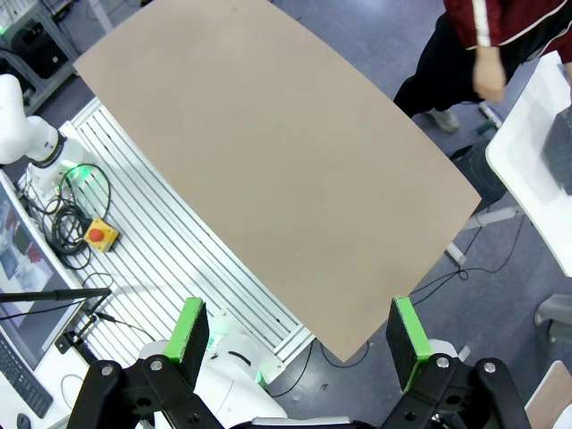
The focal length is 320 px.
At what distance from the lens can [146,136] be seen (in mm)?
780

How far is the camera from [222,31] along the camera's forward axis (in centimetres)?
84.4

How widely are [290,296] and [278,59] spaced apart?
2.099 feet

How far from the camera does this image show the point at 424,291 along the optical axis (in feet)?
5.512

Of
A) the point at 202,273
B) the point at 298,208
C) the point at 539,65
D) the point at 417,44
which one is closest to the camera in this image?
the point at 298,208

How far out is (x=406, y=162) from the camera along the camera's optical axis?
81.8cm

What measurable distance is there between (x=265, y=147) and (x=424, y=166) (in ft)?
1.412

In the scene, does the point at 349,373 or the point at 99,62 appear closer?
the point at 99,62

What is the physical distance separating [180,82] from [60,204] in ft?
1.764

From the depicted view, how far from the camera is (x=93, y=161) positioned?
898 mm

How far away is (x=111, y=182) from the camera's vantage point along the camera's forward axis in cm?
89.4

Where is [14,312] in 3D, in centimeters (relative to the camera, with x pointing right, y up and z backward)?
(-87.2, -29.2, -74.1)

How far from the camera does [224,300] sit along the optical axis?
866 millimetres

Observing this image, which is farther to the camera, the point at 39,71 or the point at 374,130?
the point at 39,71

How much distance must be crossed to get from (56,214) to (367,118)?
0.975m

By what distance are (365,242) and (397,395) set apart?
1309mm

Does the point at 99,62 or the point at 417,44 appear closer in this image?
the point at 99,62

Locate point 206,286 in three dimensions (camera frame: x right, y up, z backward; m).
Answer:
(-0.225, -0.181, -0.869)

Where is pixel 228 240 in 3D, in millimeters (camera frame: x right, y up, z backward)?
(-139, -47, -758)

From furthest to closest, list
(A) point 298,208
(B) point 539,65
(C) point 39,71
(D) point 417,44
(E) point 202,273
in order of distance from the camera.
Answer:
(D) point 417,44
(C) point 39,71
(B) point 539,65
(E) point 202,273
(A) point 298,208

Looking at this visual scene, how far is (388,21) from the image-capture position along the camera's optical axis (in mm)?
1948

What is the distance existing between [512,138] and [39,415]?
179.8 centimetres

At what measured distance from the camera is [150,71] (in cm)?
81.0
